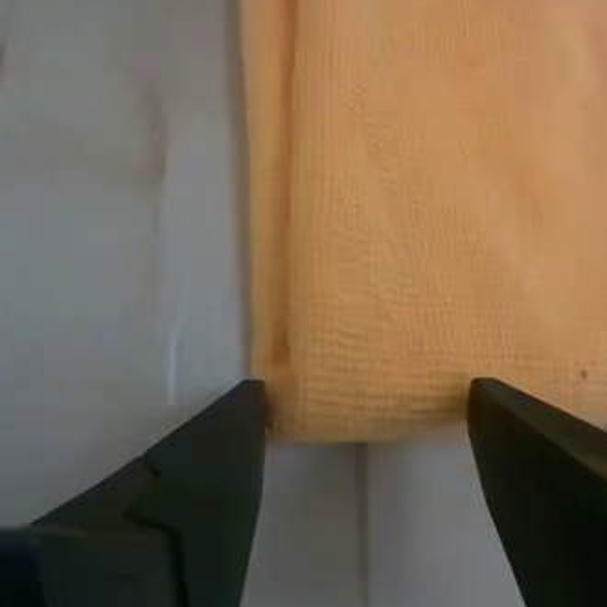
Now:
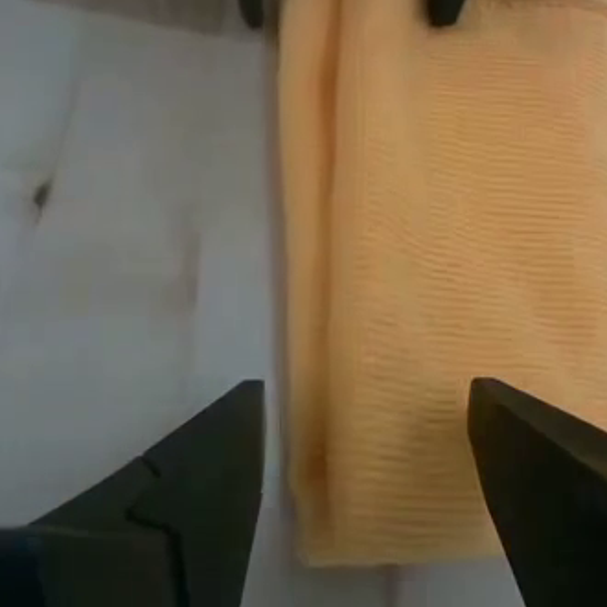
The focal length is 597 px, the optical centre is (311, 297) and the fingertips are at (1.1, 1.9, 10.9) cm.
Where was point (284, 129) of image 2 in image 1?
[248, 8]
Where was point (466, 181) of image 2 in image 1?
[433, 75]
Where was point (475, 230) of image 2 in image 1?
[442, 126]
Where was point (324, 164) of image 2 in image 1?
[290, 49]
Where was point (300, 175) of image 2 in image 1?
[266, 58]
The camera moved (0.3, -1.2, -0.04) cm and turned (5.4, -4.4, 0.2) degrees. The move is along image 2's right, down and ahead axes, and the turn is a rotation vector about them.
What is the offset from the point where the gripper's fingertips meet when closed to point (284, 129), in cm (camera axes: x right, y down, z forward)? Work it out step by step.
Match in image 1: (248, 8)
Lens distortion: small
Corrected for the turn = (248, 8) rotated by (-5.4, 4.4, -0.2) degrees = (295, 76)
Parallax in y = 76 - 129 = -53 px
Pixels from centre = 76 - 297 = -221 px
Depth = (focal length × move down - pixels from centre × move ahead) / parallax = (597 × (-1.2) - (-221) × (-0.04)) / (-53) = (-716.4 - 8.84) / (-53) = -725.24 / (-53) = 13.7 cm
Right of the camera = (x - centre x) × depth / focal length = (284 - 311) × 13.7 / 597 = -0.6 cm
Down from the camera = (y - centre y) × depth / focal length = (129 - 297) × 13.7 / 597 = -3.9 cm
From the fingertips = (right, down, depth) - fingertips = (-0.6, -3.9, 13.7) - (1.1, 1.9, 10.9) = (-1.7, -5.8, 2.8) cm
Between the fingers? no
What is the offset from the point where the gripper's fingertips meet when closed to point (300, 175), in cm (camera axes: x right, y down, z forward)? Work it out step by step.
Match in image 1: (266, 58)
Lens distortion: small
Corrected for the turn = (266, 58) rotated by (-5.4, 4.4, -0.2) degrees = (312, 122)
Parallax in y = 122 - 175 = -53 px
Pixels from centre = 122 - 297 = -175 px
Depth = (focal length × move down - pixels from centre × move ahead) / parallax = (597 × (-1.2) - (-175) × (-0.04)) / (-53) = (-716.4 - 7) / (-53) = -723.4 / (-53) = 13.6 cm
Right of the camera = (x - centre x) × depth / focal length = (300 - 311) × 13.6 / 597 = -0.3 cm
Down from the camera = (y - centre y) × depth / focal length = (175 - 297) × 13.6 / 597 = -2.8 cm
From the fingertips = (right, down, depth) - fingertips = (-0.3, -2.8, 13.6) - (1.1, 1.9, 10.9) = (-1.4, -4.7, 2.7) cm
Between the fingers? no
